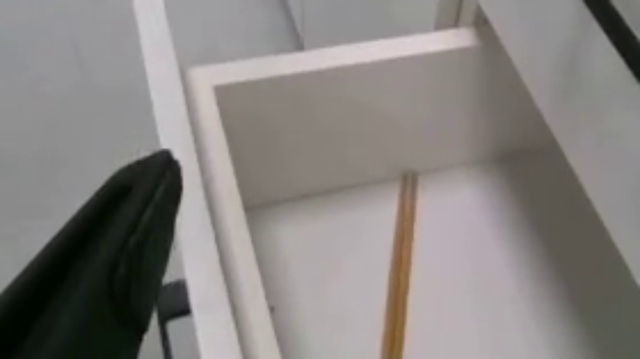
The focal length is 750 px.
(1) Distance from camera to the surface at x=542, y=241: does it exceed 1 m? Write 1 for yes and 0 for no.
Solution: 0
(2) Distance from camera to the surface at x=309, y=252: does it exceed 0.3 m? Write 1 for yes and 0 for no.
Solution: 1
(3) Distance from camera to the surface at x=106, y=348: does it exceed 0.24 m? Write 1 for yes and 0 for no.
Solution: 0
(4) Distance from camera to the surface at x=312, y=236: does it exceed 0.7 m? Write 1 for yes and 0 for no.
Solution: 0
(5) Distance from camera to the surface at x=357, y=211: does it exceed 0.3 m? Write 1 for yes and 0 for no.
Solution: 1
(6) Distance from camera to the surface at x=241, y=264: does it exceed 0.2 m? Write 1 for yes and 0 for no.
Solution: 1
